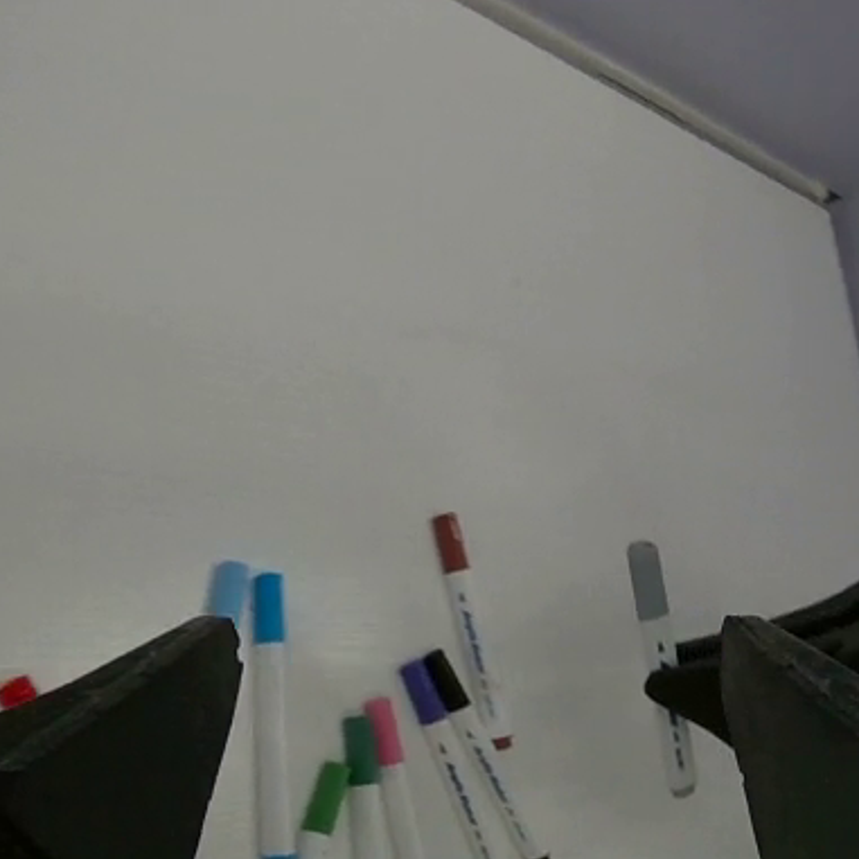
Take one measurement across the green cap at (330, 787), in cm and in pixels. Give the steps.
Physical size ≈ 2.9 cm
Edges: (317, 831), (338, 762)
Size in pixels = √((338 - 317)² + (831 - 762)²) = 72 px
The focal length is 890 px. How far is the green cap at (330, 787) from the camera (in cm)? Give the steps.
Distance from the camera = focal length × physical size / size in pixels = 890 × 2.9 / 72 = 35.8 cm
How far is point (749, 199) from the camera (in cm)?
77.6
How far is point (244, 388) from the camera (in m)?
0.396
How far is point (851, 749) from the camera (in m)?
0.093
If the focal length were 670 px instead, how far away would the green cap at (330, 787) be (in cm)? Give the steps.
Distance from the camera = focal length × physical size / size in pixels = 670 × 2.9 / 72 = 27.0 cm
